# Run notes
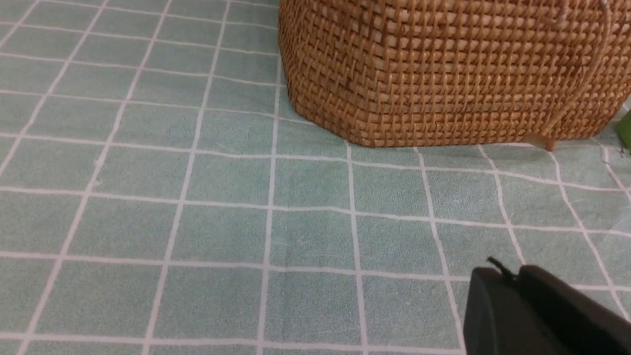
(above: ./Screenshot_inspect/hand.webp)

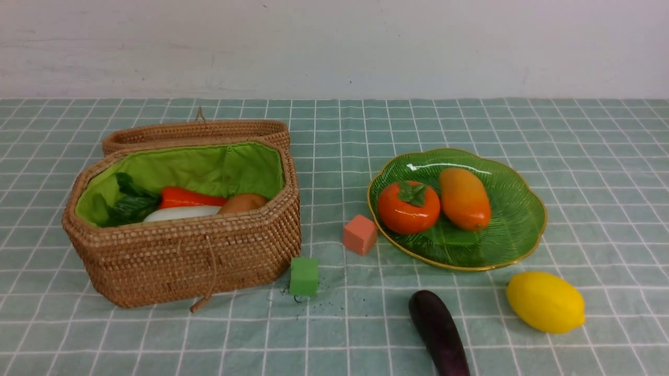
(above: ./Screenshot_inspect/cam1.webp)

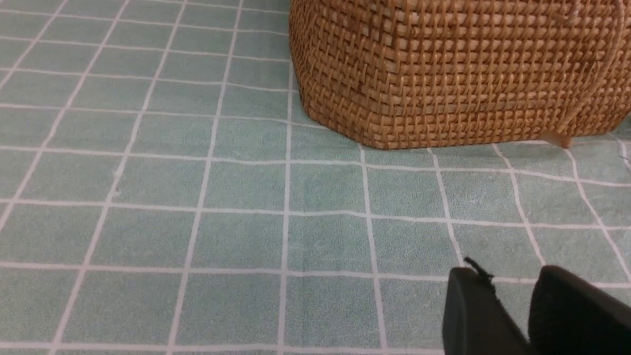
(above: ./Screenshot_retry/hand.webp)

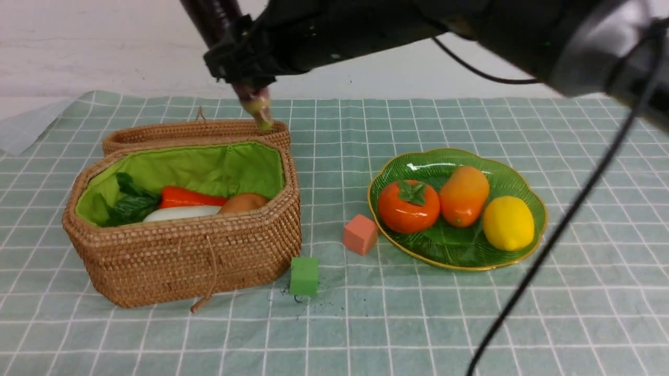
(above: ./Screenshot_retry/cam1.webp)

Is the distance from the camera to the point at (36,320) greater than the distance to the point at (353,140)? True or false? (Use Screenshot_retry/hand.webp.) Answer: False
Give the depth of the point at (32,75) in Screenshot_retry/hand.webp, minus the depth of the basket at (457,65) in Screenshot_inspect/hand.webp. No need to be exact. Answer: 2 inches
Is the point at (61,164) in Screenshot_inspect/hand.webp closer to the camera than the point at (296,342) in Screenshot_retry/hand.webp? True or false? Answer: False
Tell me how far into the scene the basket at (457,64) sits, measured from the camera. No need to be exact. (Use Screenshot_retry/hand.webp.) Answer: 11 inches
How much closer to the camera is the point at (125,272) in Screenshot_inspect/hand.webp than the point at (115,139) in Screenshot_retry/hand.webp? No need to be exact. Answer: 3 inches
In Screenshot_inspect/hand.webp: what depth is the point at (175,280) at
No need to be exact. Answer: 9 inches
